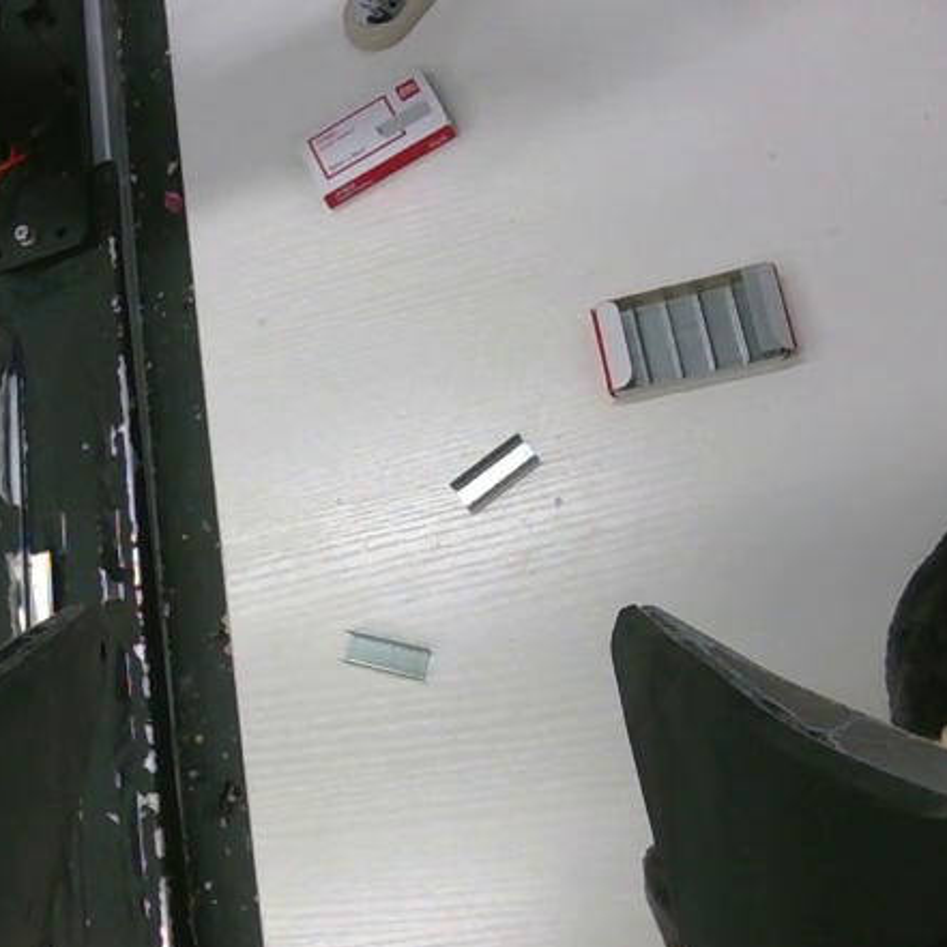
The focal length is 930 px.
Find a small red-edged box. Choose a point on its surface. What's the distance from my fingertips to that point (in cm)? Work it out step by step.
Where the fingertips would meet: at (357, 623), depth ~ 15.0 cm
Small red-edged box: at (394, 129), depth ~ 43.1 cm
Ahead = object depth - fingertip depth = 43.1 - 15.0 = 28.1 cm
Right of the fingertips ~ 1.4 cm
Down from the fingertips ~ -19.8 cm
Distance = sqrt(ahead**2 + right**2 + down**2) = sqrt(28.1**2 + 1.4**2 + (-19.8)**2) = 34.4 cm
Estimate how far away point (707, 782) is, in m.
0.109
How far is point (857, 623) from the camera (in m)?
0.335
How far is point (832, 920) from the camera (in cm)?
8.0
